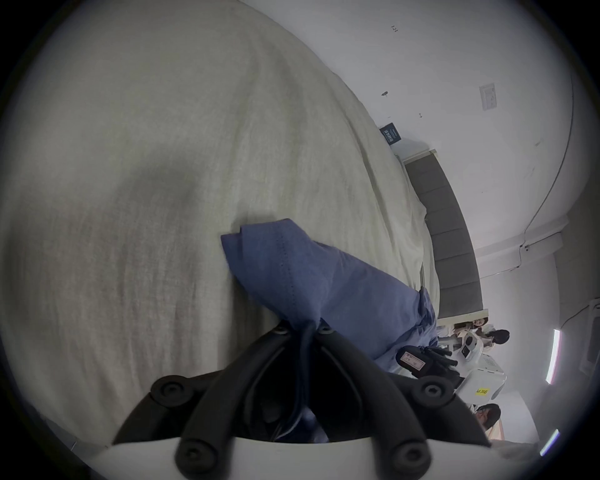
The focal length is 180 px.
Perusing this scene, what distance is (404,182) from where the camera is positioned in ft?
2.527

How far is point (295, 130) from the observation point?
180 mm

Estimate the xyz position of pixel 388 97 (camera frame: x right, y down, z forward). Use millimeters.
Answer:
(539, -880, 767)

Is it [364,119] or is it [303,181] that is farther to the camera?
[364,119]

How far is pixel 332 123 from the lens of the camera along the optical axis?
10.50 inches

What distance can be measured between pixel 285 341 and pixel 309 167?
16.9 cm

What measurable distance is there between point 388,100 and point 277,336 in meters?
1.288

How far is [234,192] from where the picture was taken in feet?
0.367

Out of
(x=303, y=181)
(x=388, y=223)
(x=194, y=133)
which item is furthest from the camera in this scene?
(x=388, y=223)

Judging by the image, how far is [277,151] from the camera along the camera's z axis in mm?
152

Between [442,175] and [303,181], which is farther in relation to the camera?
[442,175]

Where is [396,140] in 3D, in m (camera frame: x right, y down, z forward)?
(0.707, -0.742, 1.061)

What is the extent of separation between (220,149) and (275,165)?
0.175ft

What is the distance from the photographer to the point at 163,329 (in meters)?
0.063

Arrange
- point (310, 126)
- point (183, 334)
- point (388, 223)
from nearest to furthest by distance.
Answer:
point (183, 334)
point (310, 126)
point (388, 223)

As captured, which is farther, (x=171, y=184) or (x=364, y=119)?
(x=364, y=119)

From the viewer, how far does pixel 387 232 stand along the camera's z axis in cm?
33.5

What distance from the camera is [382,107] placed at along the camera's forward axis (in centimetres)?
84.2

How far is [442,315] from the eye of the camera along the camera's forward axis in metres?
0.709

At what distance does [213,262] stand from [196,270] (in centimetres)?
1.2

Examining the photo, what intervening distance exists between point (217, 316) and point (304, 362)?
5.4cm

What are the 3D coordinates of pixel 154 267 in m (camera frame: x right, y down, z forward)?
(-0.071, 0.013, 0.067)

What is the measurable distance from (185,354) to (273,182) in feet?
0.445
